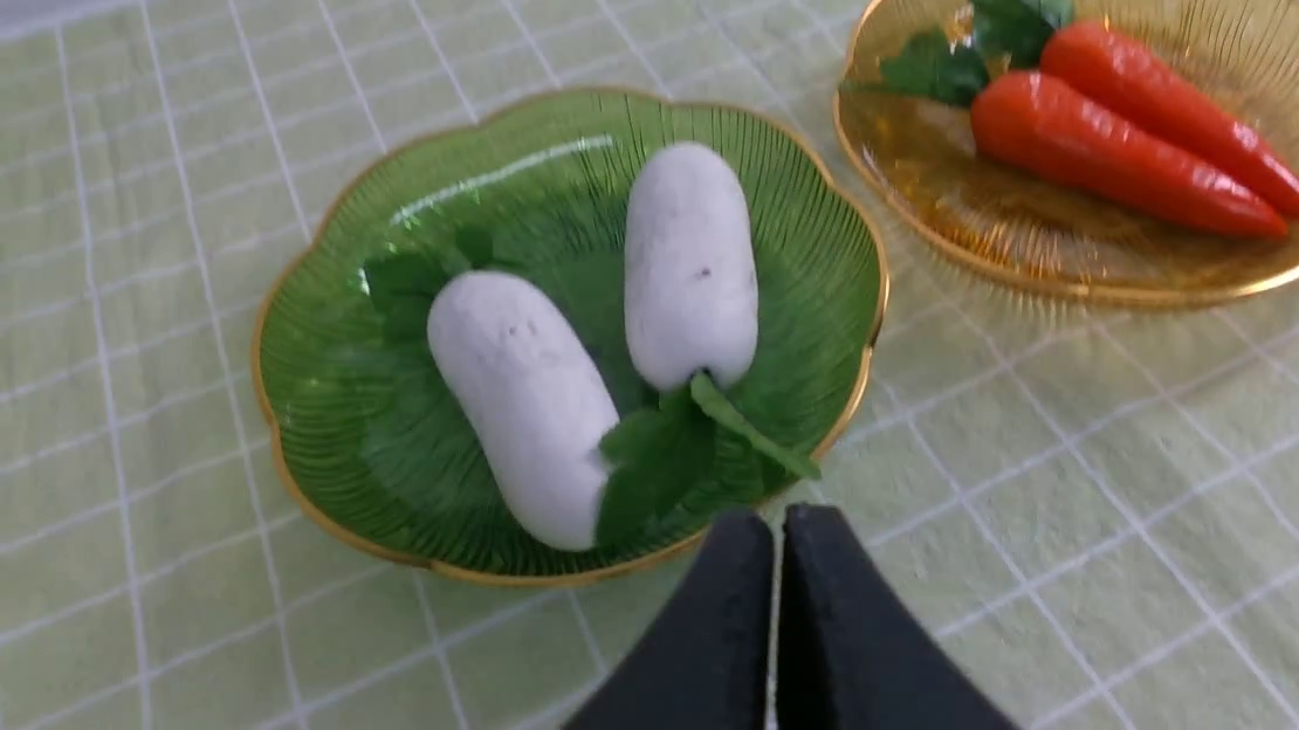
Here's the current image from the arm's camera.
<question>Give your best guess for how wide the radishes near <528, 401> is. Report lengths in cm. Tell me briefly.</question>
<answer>The real width of the radishes near <528, 401> is roughly 4.9 centimeters.</answer>
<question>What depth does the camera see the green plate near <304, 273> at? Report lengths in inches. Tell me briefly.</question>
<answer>The depth of the green plate near <304, 273> is 17.3 inches.</answer>
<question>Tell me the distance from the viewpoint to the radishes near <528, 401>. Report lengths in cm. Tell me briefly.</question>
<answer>In this image, the depth of the radishes near <528, 401> is roughly 36.8 centimeters.</answer>
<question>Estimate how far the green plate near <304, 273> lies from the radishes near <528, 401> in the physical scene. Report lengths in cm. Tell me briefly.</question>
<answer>The straight-line distance between the radishes near <528, 401> and the green plate near <304, 273> is 13.7 centimeters.</answer>
